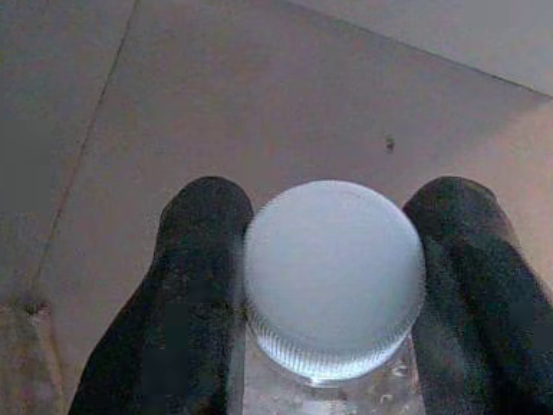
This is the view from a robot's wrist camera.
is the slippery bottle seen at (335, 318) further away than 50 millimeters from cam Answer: Yes.
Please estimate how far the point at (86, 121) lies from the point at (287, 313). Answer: Approx. 660 millimeters.
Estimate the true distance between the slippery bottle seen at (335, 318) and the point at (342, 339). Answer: Approx. 3 millimeters.
